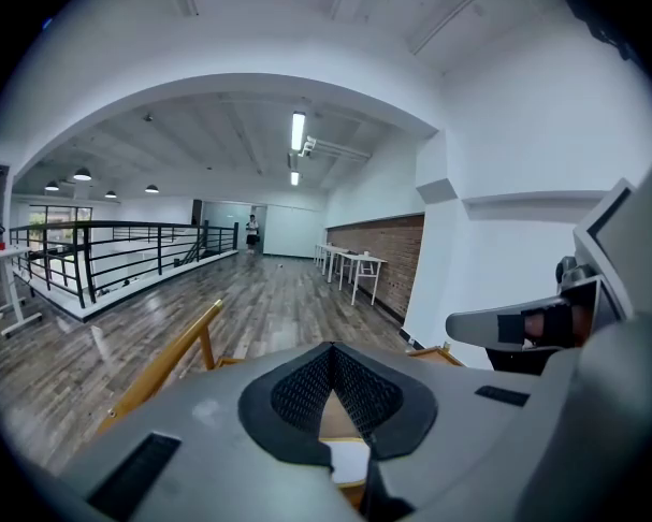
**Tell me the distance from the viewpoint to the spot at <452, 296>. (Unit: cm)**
About 122.7 centimetres.

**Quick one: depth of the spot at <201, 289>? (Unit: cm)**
224.4 centimetres.

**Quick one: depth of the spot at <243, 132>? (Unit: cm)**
294.5 centimetres from the camera.

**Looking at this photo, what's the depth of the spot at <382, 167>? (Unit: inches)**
The depth is 97.8 inches.

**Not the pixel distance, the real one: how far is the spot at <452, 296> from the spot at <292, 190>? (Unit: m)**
They're about 5.488 metres apart.

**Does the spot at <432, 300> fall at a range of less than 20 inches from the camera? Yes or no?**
No

